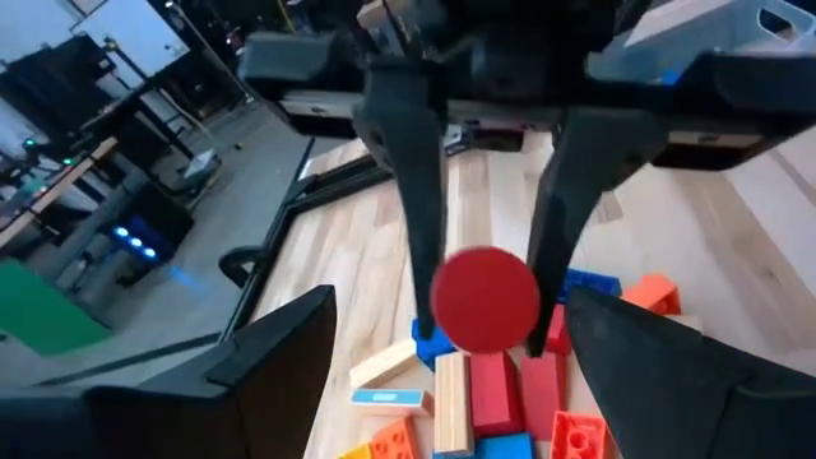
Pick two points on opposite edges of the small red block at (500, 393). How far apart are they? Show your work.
True size ≈ 3.6 cm
Opposite edges: (471, 396), (518, 392)
Size in pixels = √((518 - 471)² + (396 - 392)²) = 47 px
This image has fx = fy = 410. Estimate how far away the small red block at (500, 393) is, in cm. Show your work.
Depth = focal length × true size / size in pixels = 410 × 3.6 / 47 = 31.4 cm
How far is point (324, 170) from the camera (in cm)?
79.7
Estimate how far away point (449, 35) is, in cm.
13.4
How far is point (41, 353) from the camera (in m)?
3.00
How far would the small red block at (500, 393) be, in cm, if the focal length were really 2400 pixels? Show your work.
Depth = focal length × true size / size in pixels = 2400 × 3.6 / 47 = 183.8 cm
